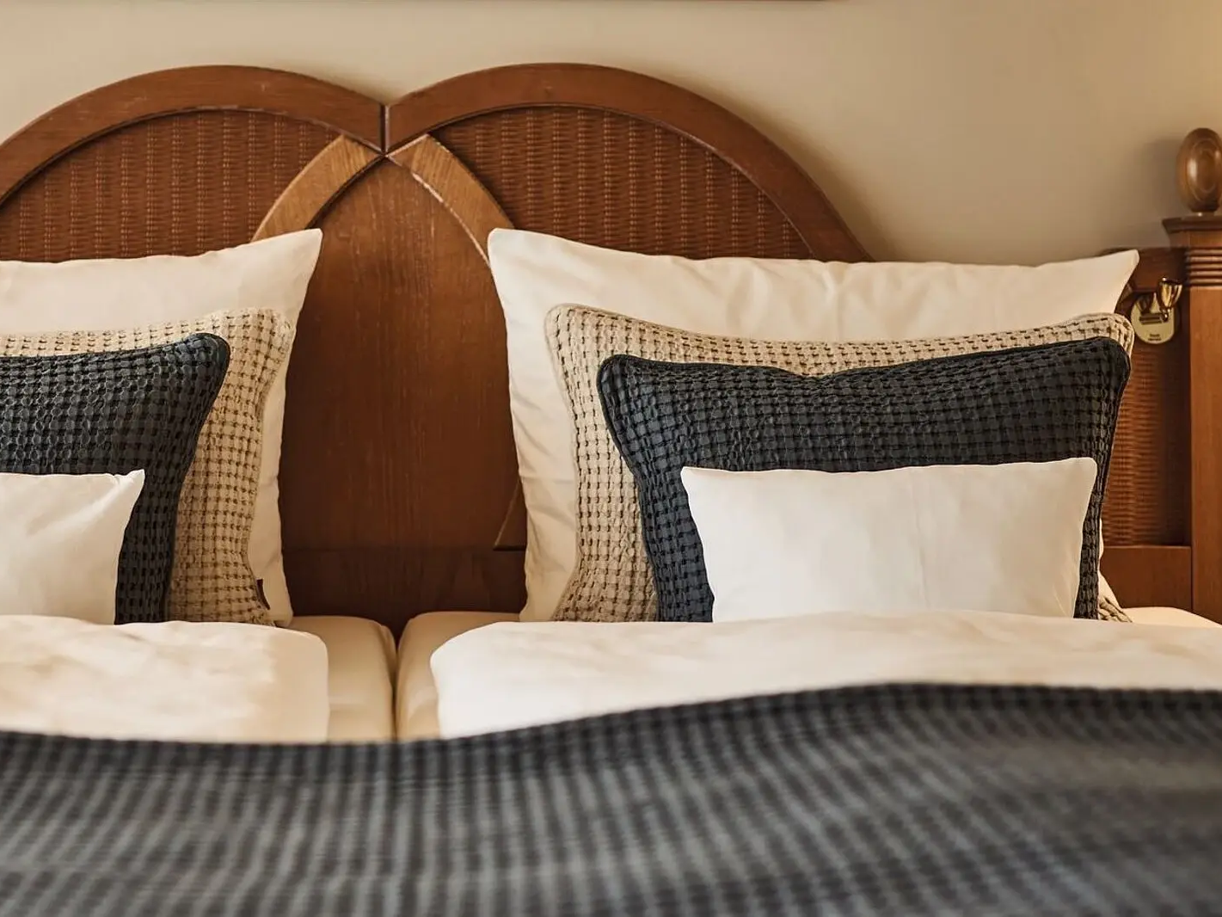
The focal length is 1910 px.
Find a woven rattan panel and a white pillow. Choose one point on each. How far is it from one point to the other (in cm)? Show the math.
Woven rattan panel: at (618, 183), depth ≈ 221.9 cm
White pillow: at (733, 313), depth ≈ 205.9 cm
Offset in the image plane ≈ 19.3 cm
Depth offset = 221.9 - 205.9 = 16.0 cm
Total distance = √(offset in the image plane² + depth offset²) = √(19.3² + 16.0²) = 25.1 cm
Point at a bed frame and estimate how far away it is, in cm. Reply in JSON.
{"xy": [361, 325], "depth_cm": 219.8}
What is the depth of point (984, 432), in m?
1.801
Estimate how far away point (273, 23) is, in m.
2.231
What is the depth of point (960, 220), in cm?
227.1
